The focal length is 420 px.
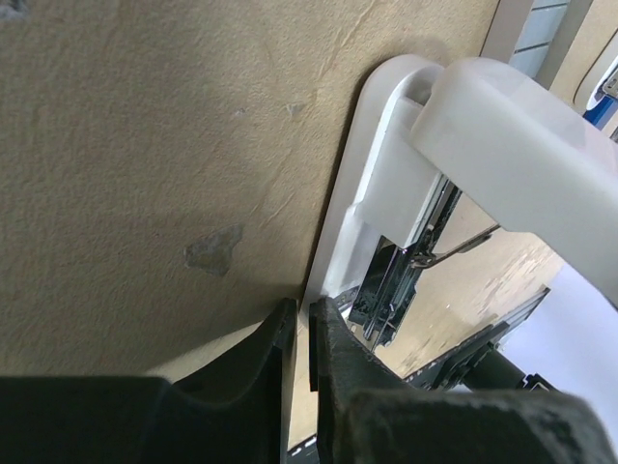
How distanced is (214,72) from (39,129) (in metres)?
0.03

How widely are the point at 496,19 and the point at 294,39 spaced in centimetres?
7.8

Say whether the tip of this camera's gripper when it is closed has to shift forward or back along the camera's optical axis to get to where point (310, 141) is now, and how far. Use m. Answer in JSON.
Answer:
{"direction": "back", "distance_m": 0.040}

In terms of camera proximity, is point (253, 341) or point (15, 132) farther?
point (253, 341)

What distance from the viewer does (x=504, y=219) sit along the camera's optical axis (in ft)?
0.28

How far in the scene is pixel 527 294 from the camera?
62.1cm

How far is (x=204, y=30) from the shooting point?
0.07m

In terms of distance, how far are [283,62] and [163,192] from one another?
0.122 ft

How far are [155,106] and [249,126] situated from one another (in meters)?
0.02

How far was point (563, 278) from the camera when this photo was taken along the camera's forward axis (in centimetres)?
71.9

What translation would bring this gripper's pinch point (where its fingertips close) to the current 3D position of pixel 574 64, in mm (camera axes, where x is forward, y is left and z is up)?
(44, -127, 107)

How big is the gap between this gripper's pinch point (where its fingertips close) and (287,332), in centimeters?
4.0

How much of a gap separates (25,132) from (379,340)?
12.8cm

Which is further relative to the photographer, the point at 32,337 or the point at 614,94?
the point at 614,94

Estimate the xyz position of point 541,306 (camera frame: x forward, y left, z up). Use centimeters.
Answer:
(74.6, -43.3, -13.9)

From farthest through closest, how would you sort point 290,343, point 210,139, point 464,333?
point 464,333 → point 290,343 → point 210,139

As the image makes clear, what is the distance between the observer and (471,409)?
0.03 metres

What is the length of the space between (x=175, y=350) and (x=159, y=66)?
83 millimetres

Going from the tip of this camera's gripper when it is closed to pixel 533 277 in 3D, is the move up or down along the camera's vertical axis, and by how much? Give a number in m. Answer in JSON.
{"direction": "down", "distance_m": 0.037}

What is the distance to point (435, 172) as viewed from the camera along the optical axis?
103mm

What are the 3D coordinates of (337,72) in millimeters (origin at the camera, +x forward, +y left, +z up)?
(100, -7, 38)

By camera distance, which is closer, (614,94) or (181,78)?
(181,78)

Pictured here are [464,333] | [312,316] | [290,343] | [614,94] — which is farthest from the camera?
[464,333]

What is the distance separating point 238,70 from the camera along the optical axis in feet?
0.27

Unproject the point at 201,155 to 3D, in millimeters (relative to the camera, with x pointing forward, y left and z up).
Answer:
(89, 23, 16)

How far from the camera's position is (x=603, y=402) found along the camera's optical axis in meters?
0.67

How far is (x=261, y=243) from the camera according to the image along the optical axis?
120 millimetres
